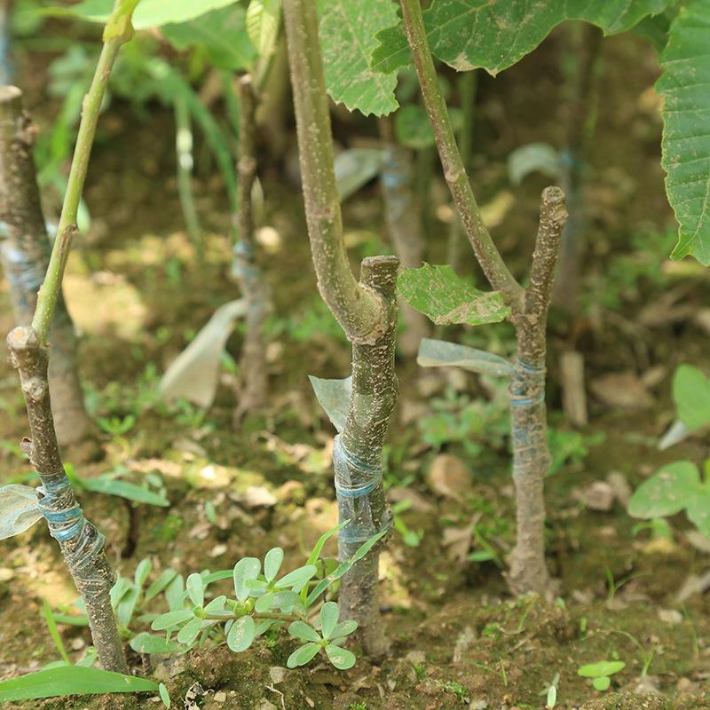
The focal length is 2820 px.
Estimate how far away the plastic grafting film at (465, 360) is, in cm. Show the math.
Endpoints: (418, 351), (513, 364)
Physical size ≈ 4.3 cm
Apparent size = √((513 - 418)² + (364 - 351)²) = 96 px
Depth = focal length · physical size / apparent size = 2820 · 4.3 / 96 = 126.3 cm
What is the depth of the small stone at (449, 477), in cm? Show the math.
Endpoints: (449, 453), (449, 498)
Physical size ≈ 2.2 cm
Apparent size = 498 - 453 = 45 px
Depth = focal length · physical size / apparent size = 2820 · 2.2 / 45 = 137.9 cm
